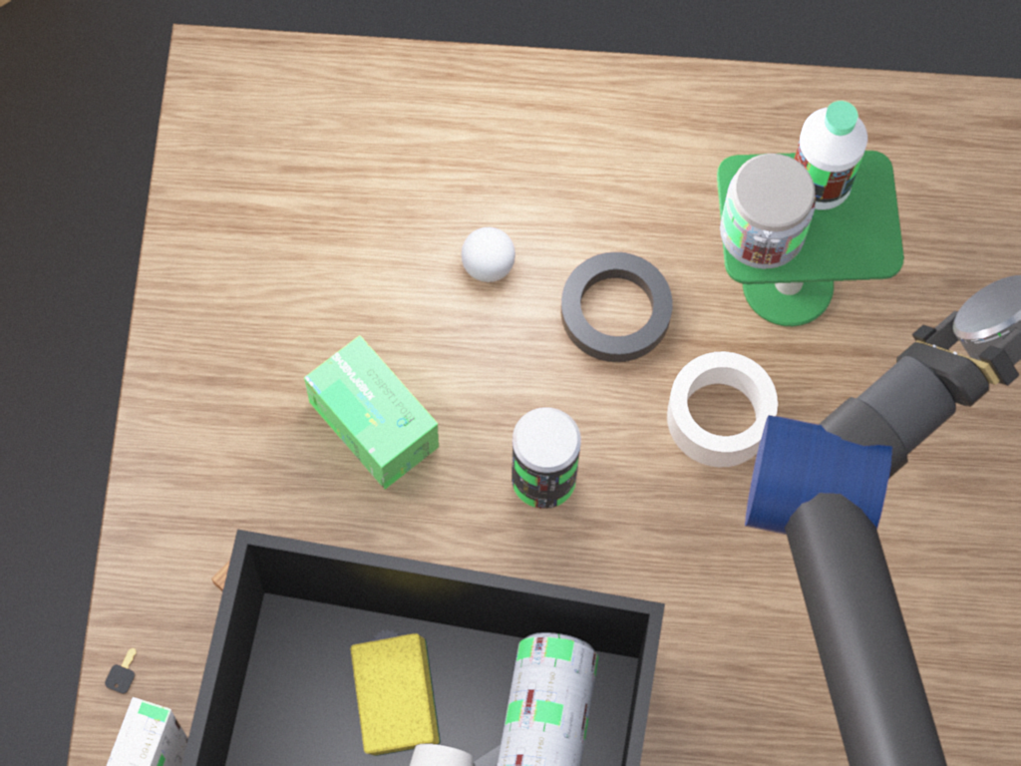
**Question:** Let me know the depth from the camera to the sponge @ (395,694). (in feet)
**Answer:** Approximately 6.8 ft.

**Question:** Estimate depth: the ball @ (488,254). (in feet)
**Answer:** Approximately 7.3 ft.

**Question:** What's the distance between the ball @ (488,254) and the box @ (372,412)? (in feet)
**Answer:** Approximately 0.7 ft.

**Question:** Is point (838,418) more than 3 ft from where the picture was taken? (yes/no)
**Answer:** Yes.

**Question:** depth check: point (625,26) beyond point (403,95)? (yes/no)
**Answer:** Yes.

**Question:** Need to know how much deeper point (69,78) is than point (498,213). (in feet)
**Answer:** Approximately 3.1 ft.

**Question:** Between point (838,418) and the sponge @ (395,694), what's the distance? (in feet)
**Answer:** Approximately 1.7 ft.

